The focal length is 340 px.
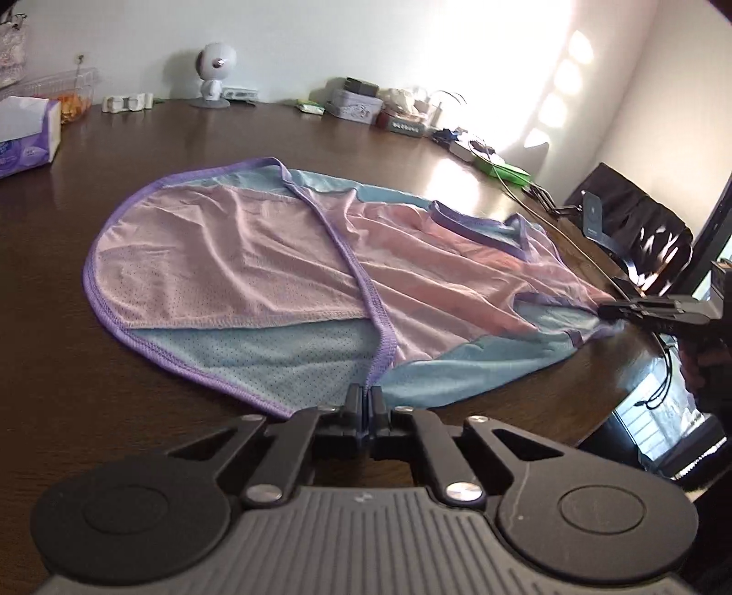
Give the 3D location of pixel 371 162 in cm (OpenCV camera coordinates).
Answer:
(0.9, -21.3, 46.7)

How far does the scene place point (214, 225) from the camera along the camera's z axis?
24.0 cm

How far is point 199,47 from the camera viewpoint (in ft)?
1.610

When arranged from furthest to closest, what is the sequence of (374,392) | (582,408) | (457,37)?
(457,37)
(582,408)
(374,392)

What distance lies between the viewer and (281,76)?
618mm

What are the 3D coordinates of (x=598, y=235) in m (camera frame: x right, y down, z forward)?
(0.434, -0.135, 0.518)

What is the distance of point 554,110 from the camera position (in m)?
0.896

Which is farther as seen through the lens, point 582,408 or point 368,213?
point 368,213

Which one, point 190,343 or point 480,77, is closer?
point 190,343

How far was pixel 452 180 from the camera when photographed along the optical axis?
53.6cm

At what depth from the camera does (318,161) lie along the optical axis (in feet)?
1.349

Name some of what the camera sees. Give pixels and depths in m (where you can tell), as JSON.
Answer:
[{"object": "tissue box", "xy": [28, 137]}, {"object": "black chair", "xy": [641, 229], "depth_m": 0.733}, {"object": "dark wooden table", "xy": [55, 366]}]

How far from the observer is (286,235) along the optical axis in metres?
0.258

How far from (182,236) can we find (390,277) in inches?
6.23

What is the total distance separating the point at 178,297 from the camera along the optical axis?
18.1 cm

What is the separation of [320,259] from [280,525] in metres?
0.214

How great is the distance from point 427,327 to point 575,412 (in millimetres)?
134

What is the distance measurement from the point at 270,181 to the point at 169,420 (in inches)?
10.34
